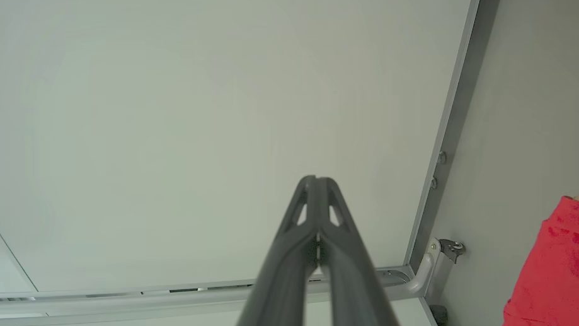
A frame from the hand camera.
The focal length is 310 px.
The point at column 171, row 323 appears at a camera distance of 34.8 inches.
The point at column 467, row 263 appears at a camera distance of 32.3 inches.
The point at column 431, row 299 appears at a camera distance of 40.5 inches.
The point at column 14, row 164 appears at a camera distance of 30.6 inches.
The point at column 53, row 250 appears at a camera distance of 36.7 inches.
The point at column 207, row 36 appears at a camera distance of 26.7 inches.
